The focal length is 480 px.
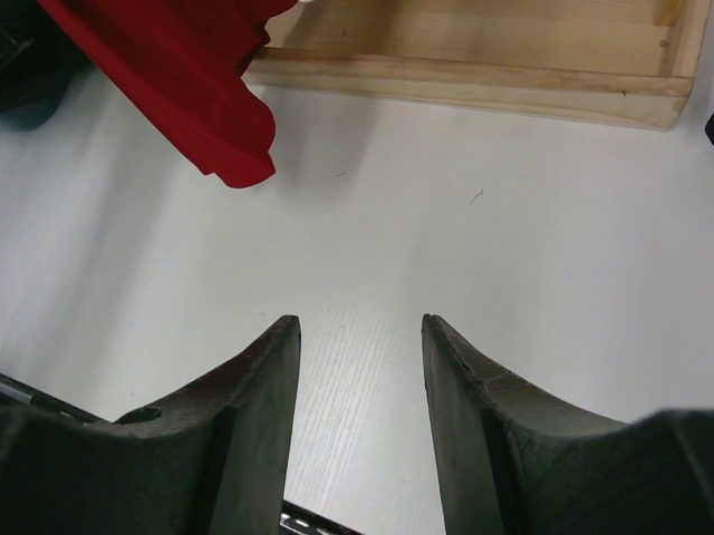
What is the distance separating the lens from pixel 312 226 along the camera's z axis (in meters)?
0.48

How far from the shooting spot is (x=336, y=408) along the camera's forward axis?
0.43m

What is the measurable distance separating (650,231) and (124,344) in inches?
20.48

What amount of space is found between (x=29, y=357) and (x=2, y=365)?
4.1 cm

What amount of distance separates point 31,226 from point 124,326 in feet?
0.69

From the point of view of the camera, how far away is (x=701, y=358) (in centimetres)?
35.5

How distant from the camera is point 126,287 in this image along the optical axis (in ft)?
1.76

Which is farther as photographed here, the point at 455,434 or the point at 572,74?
the point at 572,74

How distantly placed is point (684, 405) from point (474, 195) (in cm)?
23.3

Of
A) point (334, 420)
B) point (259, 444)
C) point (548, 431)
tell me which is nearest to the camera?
point (548, 431)

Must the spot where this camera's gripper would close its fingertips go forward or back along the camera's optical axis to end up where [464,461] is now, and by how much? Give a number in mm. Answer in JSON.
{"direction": "back", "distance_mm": 66}

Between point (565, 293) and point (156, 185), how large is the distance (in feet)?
1.48

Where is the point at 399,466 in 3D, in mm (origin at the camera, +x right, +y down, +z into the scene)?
(36, 167, 402)

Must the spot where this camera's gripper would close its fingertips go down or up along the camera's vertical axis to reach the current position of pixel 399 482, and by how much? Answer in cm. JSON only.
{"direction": "down", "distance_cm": 16.2}

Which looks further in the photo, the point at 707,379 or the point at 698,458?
the point at 707,379

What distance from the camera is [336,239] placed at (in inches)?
18.57

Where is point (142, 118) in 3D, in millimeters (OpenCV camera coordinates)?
(-262, -182, 591)

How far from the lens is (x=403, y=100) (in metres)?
0.49

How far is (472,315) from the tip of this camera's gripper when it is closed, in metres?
0.28

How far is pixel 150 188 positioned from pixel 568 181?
448 mm

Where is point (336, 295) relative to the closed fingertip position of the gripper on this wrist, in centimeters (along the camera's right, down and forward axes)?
(-2.0, 1.0, 30.8)

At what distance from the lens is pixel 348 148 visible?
49.2cm

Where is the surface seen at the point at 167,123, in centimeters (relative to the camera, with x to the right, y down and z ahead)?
(-14.2, -10.9, 36.4)

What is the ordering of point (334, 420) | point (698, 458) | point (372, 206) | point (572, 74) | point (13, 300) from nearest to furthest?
point (698, 458) < point (572, 74) < point (334, 420) < point (372, 206) < point (13, 300)

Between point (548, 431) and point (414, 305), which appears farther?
point (414, 305)

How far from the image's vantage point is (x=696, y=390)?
35.1 centimetres

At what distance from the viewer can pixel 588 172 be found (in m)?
0.41
